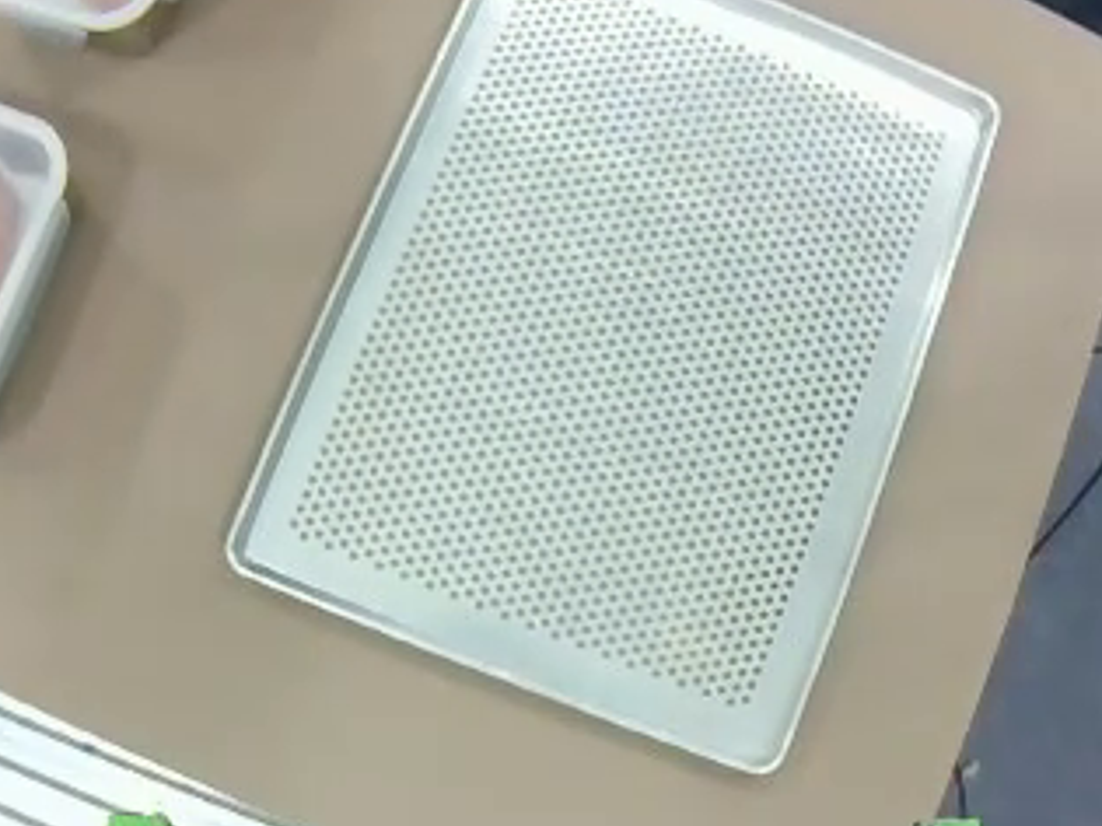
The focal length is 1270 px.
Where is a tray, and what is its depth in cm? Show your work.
Position in the image: (638, 330)
Opposite edges: (359, 231), (896, 442)
Size in pixels = √((896 - 359)² + (442 - 231)²) = 577 px
Physical size ≈ 31.0 cm
Distance = focal length · physical size / size in pixels = 1270 · 31.0 / 577 = 68.2 cm
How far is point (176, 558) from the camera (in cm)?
64.0
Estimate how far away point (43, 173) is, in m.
0.64
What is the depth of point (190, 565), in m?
0.64
